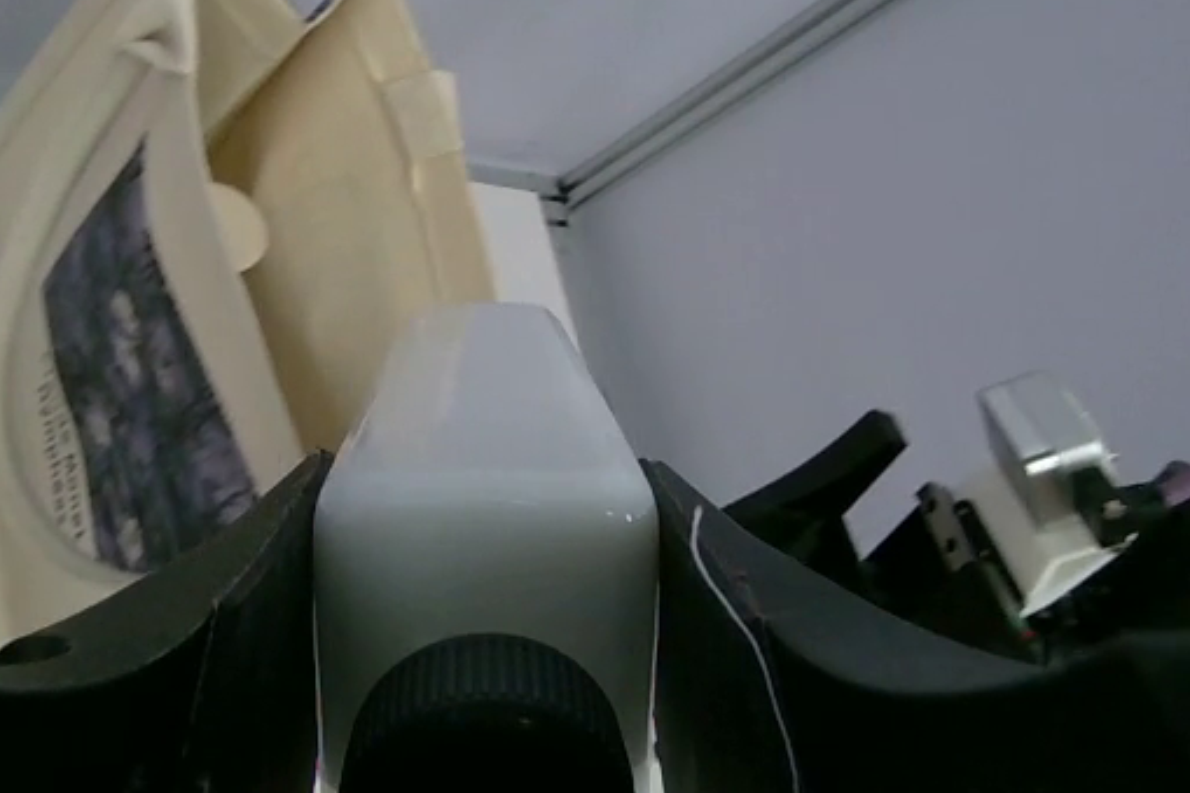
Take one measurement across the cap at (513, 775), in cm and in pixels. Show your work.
True span: about 3.1 cm
Edge pixels: (342, 775), (630, 775)
Span in the image = 630 - 342 = 288 px
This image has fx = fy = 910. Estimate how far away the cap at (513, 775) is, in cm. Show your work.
Distance = focal length * true span / span in the image = 910 * 3.1 / 288 = 9.8 cm
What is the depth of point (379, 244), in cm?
44.7
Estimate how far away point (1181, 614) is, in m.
0.335
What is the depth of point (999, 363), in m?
0.709
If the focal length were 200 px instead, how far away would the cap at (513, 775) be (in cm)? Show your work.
Distance = focal length * true span / span in the image = 200 * 3.1 / 288 = 2.2 cm
